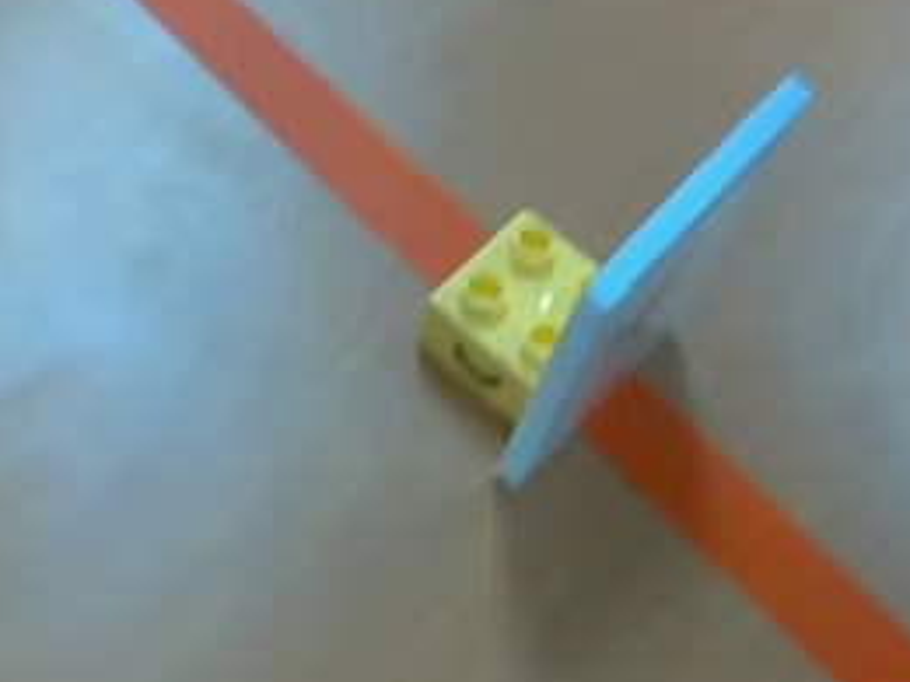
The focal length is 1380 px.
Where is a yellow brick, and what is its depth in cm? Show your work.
Position in the image: (502, 309)
Opposite edges: (456, 384), (555, 235)
Span in the image = sqrt((555 - 456)^2 + (384 - 235)^2) = 179 px
True span ≈ 3.6 cm
Distance from the camera = focal length * true span / span in the image = 1380 * 3.6 / 179 = 27.8 cm
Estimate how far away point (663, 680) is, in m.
0.262
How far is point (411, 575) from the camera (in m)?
0.267
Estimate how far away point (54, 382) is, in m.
0.279
